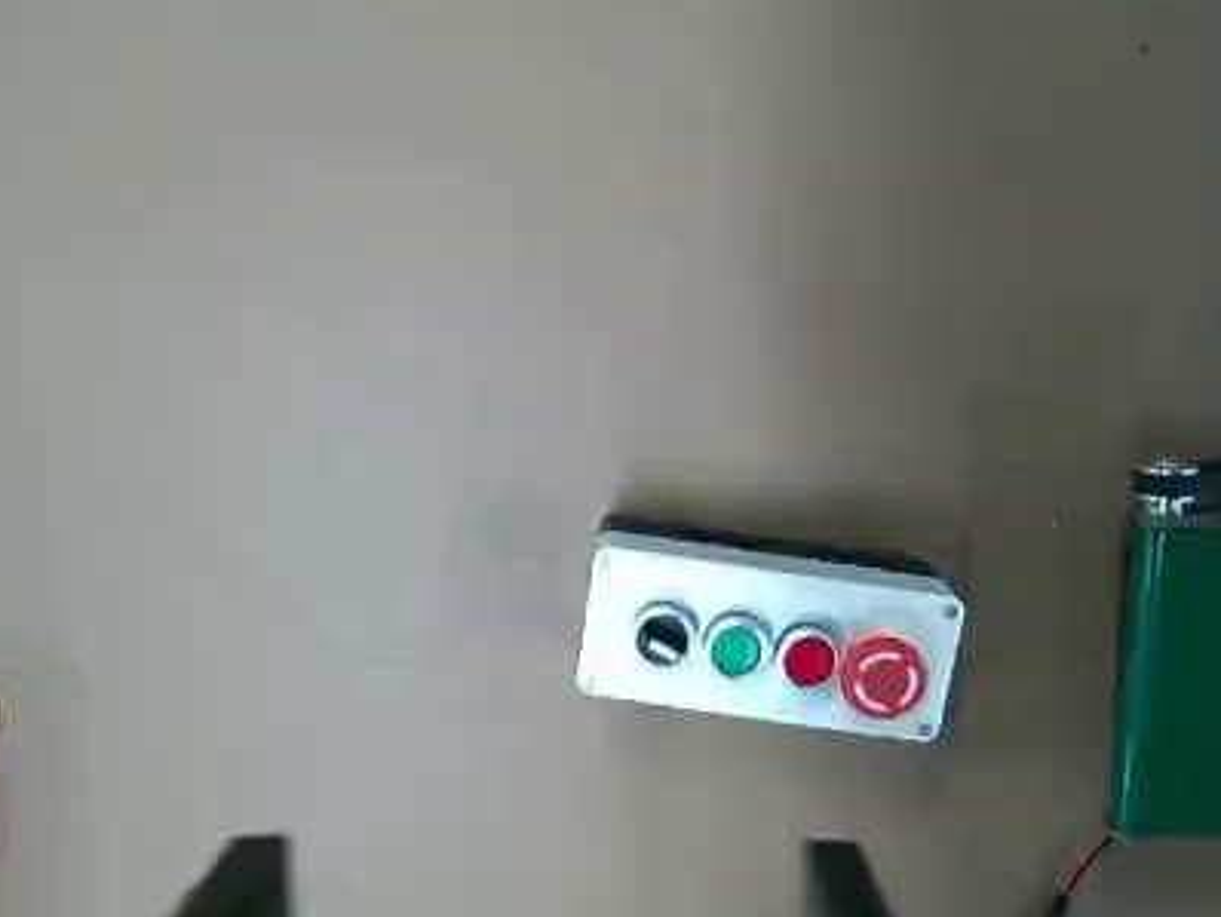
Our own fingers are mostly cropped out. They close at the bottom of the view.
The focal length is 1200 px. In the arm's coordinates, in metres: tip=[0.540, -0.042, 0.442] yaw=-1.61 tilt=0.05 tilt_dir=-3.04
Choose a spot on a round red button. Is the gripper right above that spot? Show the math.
Round red button: at (888, 676)
Spot straight below the gripper: (607, 439)
Offset right in the image ≈ 0.125 m
Offset up in the image ≈ -0.095 m
Image right, in the arm's axes = (cos(yaw), sin(yaw)) = (cos(-1.61), sin(-1.61)) = (-0.039, -0.999)
Image up, in the arm's axes = (-sin(yaw), cos(yaw)) = (0.999, -0.039)
Move = offset right · image right + offset up · image up = 0.125 · (-0.039, -0.999) + (-0.095) · (0.999, -0.039) = (-0.100, -0.121) m
New position = tip + move = (0.540, -0.042) + (-0.100, -0.121) = (0.440, -0.163) m
Length of the move = √((-0.100)² + (-0.121)²) = 0.157 m
Lined up (within 0.02 m)? 0.157 ≥ 0.02, so no
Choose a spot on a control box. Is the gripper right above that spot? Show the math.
Control box: at (716, 624)
Spot straight below the gripper: (607, 439)
Offset right in the image ≈ 0.050 m
Offset up in the image ≈ -0.075 m
Image right, in the arm's axes = (cos(yaw), sin(yaw)) = (cos(-1.61), sin(-1.61)) = (-0.039, -0.999)
Image up, in the arm's axes = (-sin(yaw), cos(yaw)) = (0.999, -0.039)
Move = offset right · image right + offset up · image up = 0.050 · (-0.039, -0.999) + (-0.075) · (0.999, -0.039) = (-0.077, -0.047) m
New position = tip + move = (0.540, -0.042) + (-0.077, -0.047) = (0.463, -0.089) m
Length of the move = √((-0.077)² + (-0.047)²) = 0.090 m
Lined up (within 0.02 m)? 0.090 ≥ 0.02, so no
